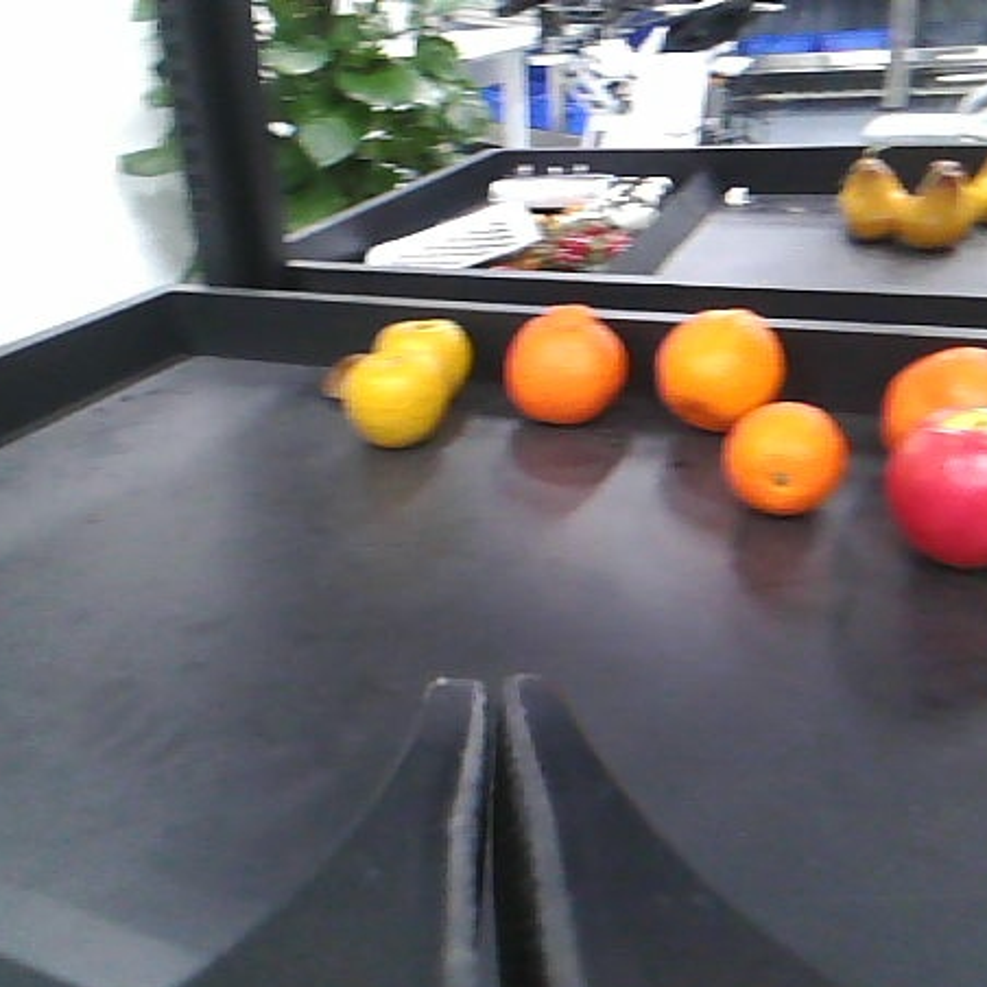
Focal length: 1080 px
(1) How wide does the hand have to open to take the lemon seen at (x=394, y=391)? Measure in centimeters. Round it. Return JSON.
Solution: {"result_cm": 9}
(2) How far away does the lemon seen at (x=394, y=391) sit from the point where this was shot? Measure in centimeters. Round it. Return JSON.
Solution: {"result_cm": 86}
